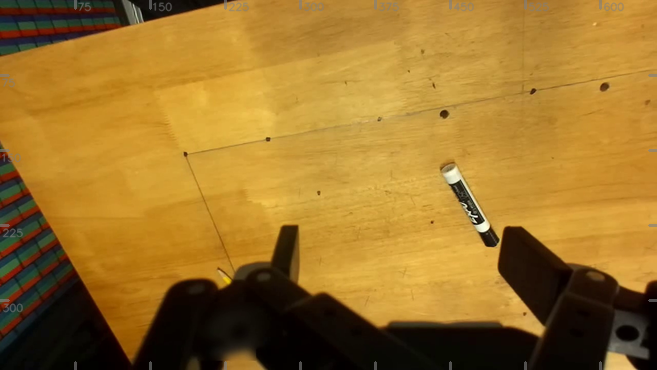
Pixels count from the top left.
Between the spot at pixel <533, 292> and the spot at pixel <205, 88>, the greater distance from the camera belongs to the spot at pixel <205, 88>.
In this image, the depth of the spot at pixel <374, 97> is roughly 40.0 cm.
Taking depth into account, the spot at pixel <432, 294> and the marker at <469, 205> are 15.6 cm apart.
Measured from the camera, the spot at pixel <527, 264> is 13.8 cm away.
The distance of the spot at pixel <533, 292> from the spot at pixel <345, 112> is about 30.5 cm.
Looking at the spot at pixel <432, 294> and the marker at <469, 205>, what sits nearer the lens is the marker at <469, 205>.
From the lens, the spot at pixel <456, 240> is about 47.3 cm away.
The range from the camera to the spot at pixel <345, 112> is 41.0 cm.
